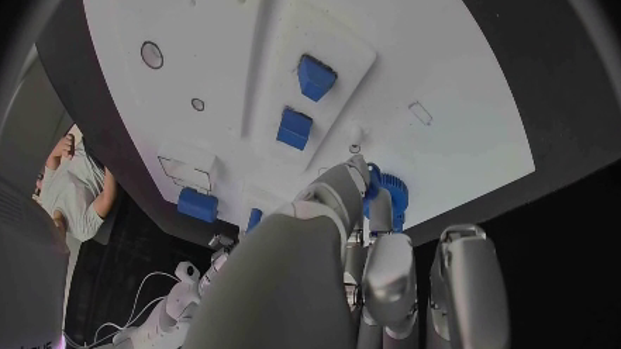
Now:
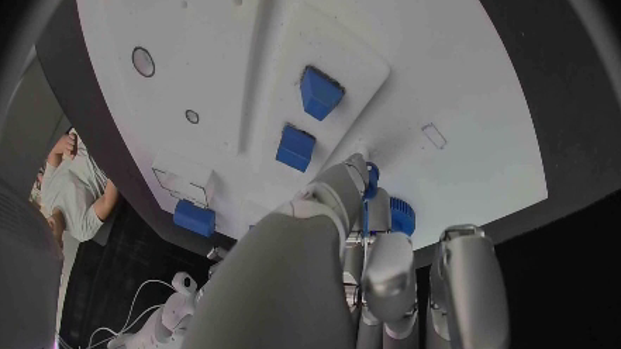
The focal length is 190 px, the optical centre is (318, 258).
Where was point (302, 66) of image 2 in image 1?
[298, 55]
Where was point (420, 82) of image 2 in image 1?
[404, 64]
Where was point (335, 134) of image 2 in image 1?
[330, 114]
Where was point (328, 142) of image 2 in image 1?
[324, 123]
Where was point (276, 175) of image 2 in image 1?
[276, 156]
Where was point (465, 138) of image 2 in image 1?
[450, 114]
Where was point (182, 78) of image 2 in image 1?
[189, 68]
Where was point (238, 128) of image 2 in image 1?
[241, 113]
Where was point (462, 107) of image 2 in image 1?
[445, 85]
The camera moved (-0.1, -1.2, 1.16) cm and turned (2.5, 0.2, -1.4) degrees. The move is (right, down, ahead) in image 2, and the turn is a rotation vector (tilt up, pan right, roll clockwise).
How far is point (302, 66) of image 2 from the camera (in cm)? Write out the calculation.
Match in image 1: (298, 55)
Lens distortion: small
Corrected for the turn = (298, 55) rotated by (-2.5, -0.2, 1.4) degrees = (303, 72)
Parallax in y = 72 - 66 = 6 px, too small to triangulate
Depth by eye: about 7.8 cm
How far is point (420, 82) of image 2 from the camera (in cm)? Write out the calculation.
Match in image 1: (404, 64)
Lens distortion: too large to triangulate
Depth by eye: about 7.5 cm
